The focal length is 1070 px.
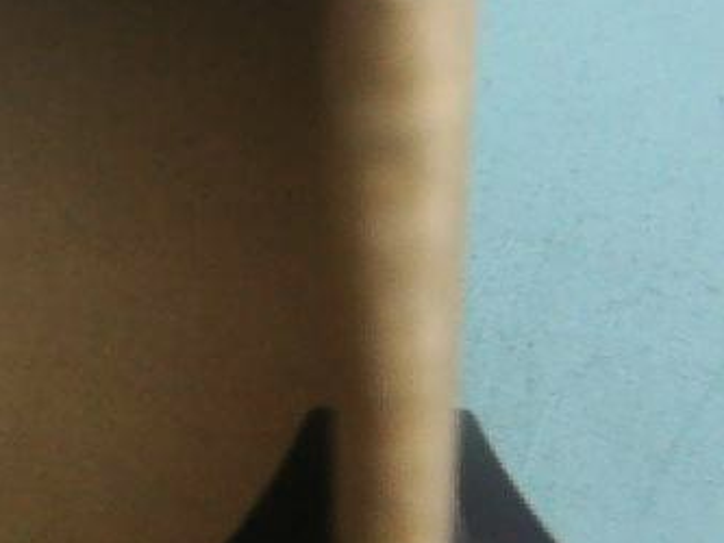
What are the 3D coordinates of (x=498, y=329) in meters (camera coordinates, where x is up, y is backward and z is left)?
(-0.019, -0.361, -0.046)

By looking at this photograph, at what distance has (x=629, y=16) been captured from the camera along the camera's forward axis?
38.5 centimetres

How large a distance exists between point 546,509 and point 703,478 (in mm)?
53

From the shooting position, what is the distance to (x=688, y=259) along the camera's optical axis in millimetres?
370

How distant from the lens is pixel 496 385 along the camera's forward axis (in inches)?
14.07

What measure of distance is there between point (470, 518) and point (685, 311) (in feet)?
0.945

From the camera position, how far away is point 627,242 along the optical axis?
0.369 metres

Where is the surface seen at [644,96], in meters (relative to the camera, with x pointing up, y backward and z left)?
(0.062, -0.379, -0.101)

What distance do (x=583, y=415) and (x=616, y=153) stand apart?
0.092m

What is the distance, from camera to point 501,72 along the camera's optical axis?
0.377m

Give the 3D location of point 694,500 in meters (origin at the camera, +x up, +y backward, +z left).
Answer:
(-0.074, -0.355, -0.108)

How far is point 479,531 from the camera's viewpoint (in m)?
0.094

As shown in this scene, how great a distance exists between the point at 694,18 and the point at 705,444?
0.152 metres

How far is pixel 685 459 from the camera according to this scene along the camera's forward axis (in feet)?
1.172

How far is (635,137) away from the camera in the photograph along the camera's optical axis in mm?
376

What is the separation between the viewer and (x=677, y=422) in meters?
0.359
